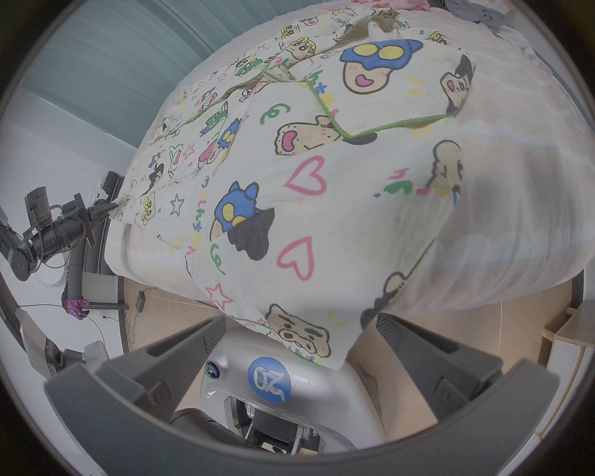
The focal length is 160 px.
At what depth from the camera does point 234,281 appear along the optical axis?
109 millimetres

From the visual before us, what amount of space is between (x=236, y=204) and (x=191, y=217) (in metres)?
0.06

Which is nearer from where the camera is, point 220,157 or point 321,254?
point 321,254

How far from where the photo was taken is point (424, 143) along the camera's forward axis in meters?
0.06

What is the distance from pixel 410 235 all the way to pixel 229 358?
0.41 metres

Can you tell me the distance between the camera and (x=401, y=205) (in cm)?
6.5

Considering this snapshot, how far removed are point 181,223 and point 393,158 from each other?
17.8cm

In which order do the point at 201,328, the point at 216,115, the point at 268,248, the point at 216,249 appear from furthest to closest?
1. the point at 216,115
2. the point at 216,249
3. the point at 268,248
4. the point at 201,328

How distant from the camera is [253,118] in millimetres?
99

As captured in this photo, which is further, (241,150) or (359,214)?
(241,150)

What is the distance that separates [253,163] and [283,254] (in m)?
0.06

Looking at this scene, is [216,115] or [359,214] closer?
[359,214]

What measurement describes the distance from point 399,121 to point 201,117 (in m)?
0.27

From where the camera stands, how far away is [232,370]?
0.28 m

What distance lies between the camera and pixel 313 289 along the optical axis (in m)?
0.08

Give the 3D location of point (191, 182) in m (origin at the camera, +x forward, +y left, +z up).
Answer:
(0.140, 0.108, 0.056)

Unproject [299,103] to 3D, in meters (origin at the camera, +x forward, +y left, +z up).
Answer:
(0.087, -0.001, 0.089)

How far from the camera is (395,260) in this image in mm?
66

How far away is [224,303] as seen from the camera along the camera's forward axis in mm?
120

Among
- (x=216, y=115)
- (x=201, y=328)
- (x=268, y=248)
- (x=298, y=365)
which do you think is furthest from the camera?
(x=298, y=365)

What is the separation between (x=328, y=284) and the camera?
0.08m

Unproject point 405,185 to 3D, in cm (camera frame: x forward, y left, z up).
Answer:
(6.3, -5.0, 2.4)

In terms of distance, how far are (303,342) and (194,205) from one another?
0.14 metres
